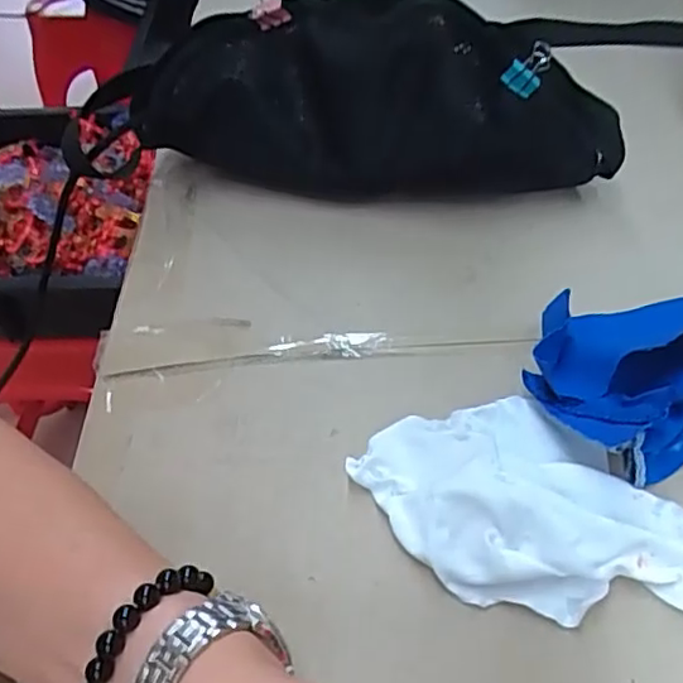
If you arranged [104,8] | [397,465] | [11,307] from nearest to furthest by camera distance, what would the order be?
1. [397,465]
2. [11,307]
3. [104,8]

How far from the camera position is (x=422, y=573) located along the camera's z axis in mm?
276

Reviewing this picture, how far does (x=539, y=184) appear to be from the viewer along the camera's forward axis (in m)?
0.422

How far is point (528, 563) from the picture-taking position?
0.854 feet

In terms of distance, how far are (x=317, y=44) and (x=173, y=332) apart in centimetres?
17.7

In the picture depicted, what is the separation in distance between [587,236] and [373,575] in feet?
0.749

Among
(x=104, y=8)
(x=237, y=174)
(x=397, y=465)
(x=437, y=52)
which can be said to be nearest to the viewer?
(x=397, y=465)

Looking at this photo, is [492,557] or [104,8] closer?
[492,557]

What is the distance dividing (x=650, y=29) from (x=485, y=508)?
0.452 meters

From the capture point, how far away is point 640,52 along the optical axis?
53.8 centimetres

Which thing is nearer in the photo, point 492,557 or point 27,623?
point 27,623

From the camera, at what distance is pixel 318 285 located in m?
0.383

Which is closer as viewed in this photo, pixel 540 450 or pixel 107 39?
pixel 540 450

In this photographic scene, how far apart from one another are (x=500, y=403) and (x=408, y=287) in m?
0.092

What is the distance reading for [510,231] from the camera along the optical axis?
410 mm

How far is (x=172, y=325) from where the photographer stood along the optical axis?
1.245ft

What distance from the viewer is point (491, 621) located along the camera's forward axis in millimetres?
264

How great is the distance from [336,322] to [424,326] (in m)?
0.045

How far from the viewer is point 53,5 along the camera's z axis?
119.7cm

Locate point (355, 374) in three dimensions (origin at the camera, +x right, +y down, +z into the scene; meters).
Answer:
(0.007, 0.016, 0.346)

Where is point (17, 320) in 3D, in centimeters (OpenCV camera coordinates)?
(-31.0, -2.1, 68.9)

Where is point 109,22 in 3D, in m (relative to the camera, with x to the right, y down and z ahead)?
(-0.367, -0.505, 1.134)

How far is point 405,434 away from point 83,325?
1.531 ft
